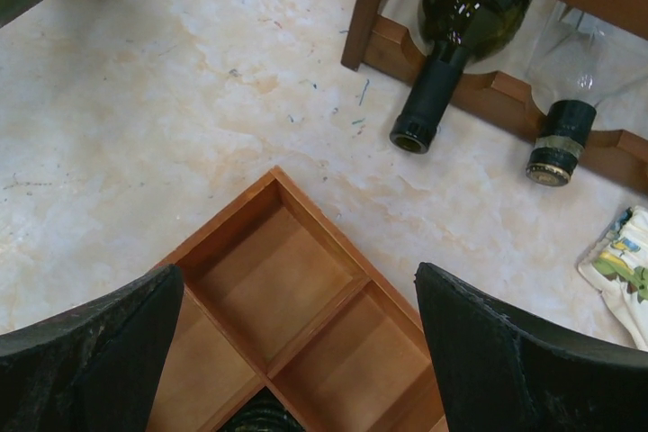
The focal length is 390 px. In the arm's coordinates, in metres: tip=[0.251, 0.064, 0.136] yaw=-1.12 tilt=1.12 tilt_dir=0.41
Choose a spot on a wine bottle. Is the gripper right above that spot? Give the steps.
Wine bottle: at (591, 62)
Where the gripper would land: (286, 292)
Offset right in the picture ≈ 0.202 m
Offset up in the picture ≈ 0.151 m
Picture right, in the arm's axes = (cos(yaw), sin(yaw)) = (cos(-1.12), sin(-1.12)) = (0.436, -0.900)
Picture up, in the arm's axes = (-sin(yaw), cos(yaw)) = (0.900, 0.436)
Move = offset right * picture right + offset up * picture up = 0.202 * (0.436, -0.900) + 0.151 * (0.900, 0.436) = (0.224, -0.116) m
Target = tip + move = (0.251, 0.064) + (0.224, -0.116) = (0.475, -0.052) m
Length of the move = sqrt(0.224^2 + (-0.116)^2) = 0.252 m
Lined up (within 0.02 m)? 0.252 >= 0.02, so no
